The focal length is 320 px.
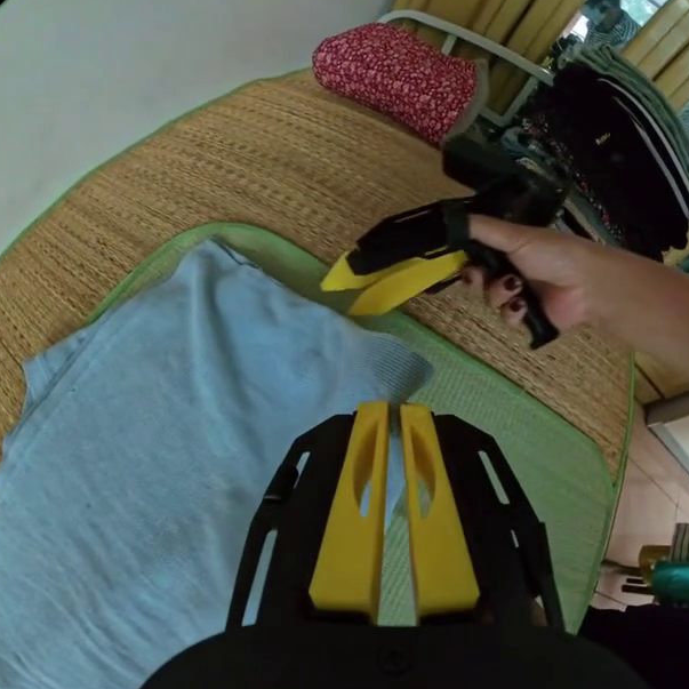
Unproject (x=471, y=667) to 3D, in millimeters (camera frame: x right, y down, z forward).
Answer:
(19, 52, 32)

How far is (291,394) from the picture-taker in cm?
29.4

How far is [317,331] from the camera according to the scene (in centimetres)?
31.6

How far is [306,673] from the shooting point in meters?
0.035

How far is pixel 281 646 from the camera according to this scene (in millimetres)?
40

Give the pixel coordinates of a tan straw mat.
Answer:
(254, 167)

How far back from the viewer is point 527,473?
12.02 inches

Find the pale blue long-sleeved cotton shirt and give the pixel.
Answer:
[174, 475]

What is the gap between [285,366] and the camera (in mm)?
306

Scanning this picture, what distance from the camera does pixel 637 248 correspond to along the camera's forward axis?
531 millimetres

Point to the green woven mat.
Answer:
[528, 435]

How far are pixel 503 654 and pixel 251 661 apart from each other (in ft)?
0.148

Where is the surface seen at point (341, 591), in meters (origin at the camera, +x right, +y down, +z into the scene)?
(-0.002, 0.051, 0.054)

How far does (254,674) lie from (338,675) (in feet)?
0.050

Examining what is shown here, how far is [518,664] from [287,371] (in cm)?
28.7

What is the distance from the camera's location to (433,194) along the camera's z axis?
49.0 centimetres

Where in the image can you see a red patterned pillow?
(397,75)
